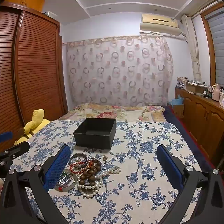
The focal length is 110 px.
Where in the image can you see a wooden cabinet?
(205, 117)

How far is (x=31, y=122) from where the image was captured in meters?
0.601

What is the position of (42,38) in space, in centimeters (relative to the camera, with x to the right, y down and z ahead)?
(-81.7, -87.9, 82.0)

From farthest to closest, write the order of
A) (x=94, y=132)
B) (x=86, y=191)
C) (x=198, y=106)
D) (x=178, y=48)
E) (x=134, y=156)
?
(x=178, y=48), (x=198, y=106), (x=94, y=132), (x=134, y=156), (x=86, y=191)

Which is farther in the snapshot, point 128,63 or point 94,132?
point 128,63

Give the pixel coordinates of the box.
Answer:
(96, 133)

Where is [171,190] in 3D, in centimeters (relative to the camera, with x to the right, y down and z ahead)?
(13.9, 18.1, 16.6)

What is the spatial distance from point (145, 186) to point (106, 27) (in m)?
2.569

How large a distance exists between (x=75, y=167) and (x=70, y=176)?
3.1 cm

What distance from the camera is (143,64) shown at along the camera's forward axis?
1.959m

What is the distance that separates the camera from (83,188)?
0.196m

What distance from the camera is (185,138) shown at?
2.418 ft

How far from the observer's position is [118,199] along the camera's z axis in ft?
0.560

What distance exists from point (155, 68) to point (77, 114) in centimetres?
172.6

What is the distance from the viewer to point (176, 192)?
0.156 meters

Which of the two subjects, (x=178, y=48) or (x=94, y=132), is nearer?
(x=94, y=132)

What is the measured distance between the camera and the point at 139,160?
28.0cm

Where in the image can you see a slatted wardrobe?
[19, 68]

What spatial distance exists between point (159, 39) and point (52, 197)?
258.5 cm

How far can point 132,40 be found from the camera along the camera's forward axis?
1.812 meters
